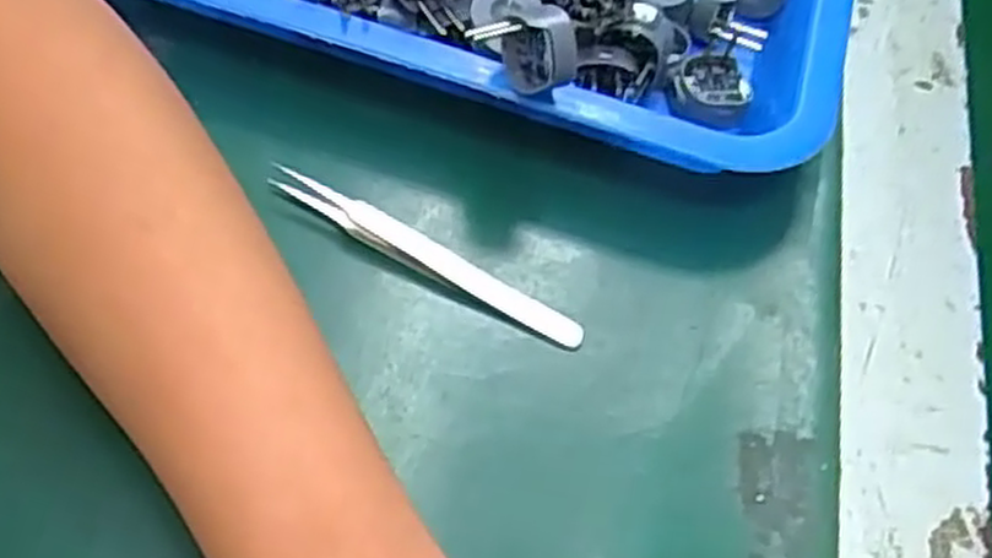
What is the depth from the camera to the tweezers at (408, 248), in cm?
30.9
